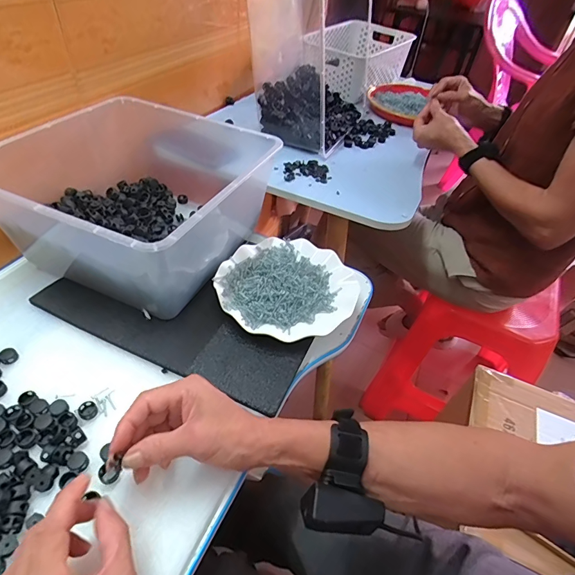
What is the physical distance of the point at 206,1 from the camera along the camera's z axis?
795 millimetres

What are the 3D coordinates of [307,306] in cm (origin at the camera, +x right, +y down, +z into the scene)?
(2.5, 2.4, 49.1)

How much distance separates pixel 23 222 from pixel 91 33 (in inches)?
12.05

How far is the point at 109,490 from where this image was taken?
1.127ft

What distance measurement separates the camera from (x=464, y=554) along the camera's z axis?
44.2 centimetres

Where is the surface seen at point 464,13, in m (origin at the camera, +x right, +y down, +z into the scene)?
(0.798, -1.240, 1.732)

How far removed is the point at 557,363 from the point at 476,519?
1.417 meters

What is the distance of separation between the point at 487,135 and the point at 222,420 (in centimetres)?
83.8

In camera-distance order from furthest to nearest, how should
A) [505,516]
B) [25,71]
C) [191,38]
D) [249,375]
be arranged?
[191,38], [25,71], [249,375], [505,516]

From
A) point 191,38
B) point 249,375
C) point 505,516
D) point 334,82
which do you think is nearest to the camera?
point 505,516

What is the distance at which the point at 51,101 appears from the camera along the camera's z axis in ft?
1.722

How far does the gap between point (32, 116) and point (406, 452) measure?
1.994 ft

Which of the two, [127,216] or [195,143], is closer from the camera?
[127,216]

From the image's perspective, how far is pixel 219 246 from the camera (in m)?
0.550

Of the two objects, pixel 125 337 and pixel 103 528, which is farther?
pixel 125 337

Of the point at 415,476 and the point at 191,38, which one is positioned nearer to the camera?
the point at 415,476

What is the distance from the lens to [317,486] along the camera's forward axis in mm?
331

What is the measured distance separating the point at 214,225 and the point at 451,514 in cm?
44.5

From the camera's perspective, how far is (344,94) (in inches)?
38.34

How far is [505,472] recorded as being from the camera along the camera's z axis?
1.079ft

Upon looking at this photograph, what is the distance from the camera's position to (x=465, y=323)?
842 mm

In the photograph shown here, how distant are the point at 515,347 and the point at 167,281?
74.6 cm

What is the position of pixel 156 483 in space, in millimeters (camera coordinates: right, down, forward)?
(-122, 183, 357)
